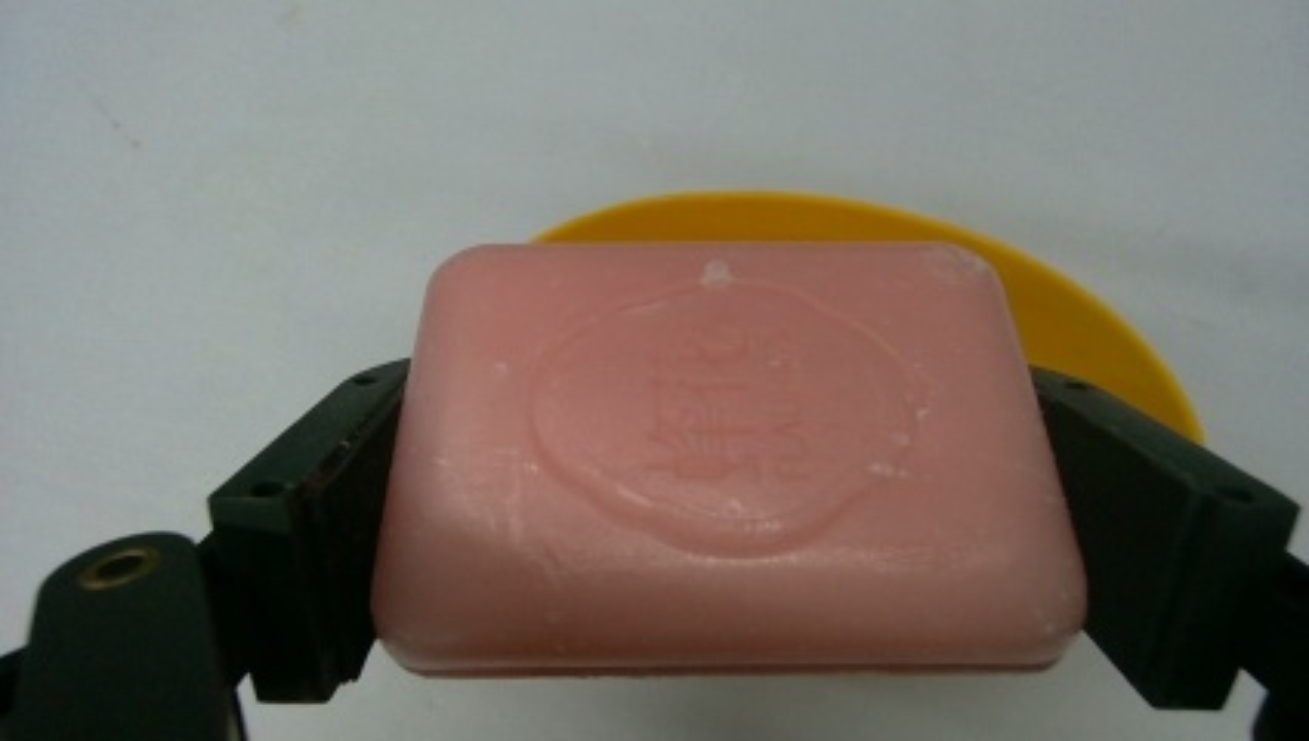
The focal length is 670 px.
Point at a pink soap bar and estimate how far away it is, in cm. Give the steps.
Location: (723, 477)
Edges: (394, 462), (1049, 453)
Span in pixels = sqrt((1049 - 394)^2 + (462 - 453)^2) = 655 px
True span: about 7.1 cm
Depth = focal length * true span / span in pixels = 670 * 7.1 / 655 = 7.3 cm
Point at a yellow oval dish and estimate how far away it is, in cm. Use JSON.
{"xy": [1078, 341], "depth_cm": 11.5}
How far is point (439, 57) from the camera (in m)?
0.222
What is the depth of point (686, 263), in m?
0.083
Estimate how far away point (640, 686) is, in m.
0.157
